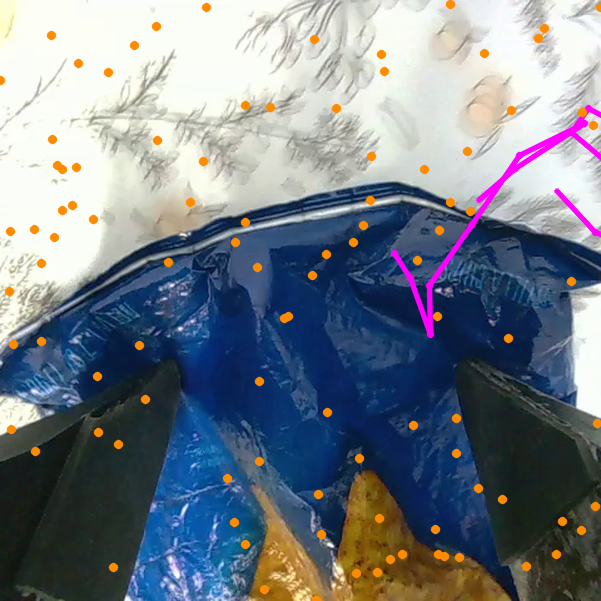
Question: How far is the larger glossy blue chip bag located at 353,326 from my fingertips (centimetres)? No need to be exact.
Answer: 3 cm.

